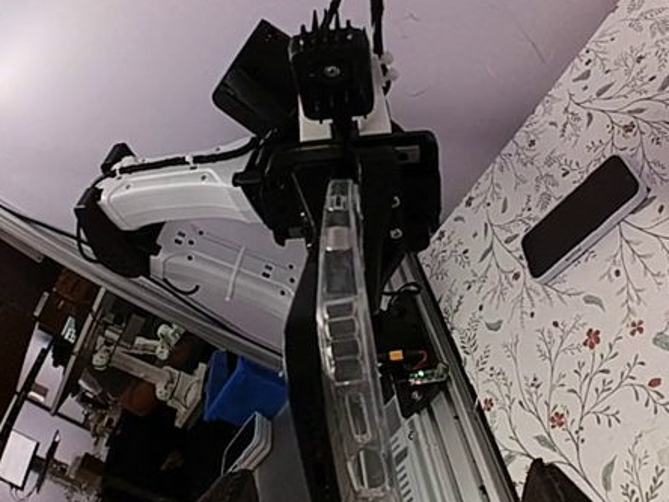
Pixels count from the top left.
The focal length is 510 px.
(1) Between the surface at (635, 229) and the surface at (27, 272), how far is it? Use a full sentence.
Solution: A string stretched from the surface at (27, 272) to the surface at (635, 229) would measure 38.7 inches.
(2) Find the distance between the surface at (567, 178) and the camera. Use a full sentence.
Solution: The image puts the surface at (567, 178) at a depth of 21.0 inches.
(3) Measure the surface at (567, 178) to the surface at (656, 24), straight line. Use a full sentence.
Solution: The surface at (567, 178) and the surface at (656, 24) sit about 9.1 inches from each other.
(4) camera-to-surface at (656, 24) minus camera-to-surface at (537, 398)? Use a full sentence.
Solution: From the viewpoint, the surface at (656, 24) is farther than the surface at (537, 398) by approximately 2.5 inches.
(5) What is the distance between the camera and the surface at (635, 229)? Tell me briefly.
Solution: The depth of the surface at (635, 229) is 16.2 inches.
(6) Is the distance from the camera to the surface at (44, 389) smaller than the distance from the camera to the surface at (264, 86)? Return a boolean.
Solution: false
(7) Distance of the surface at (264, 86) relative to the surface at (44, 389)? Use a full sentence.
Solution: The Euclidean distance from the surface at (44, 389) to the surface at (264, 86) measures 163.2 inches.
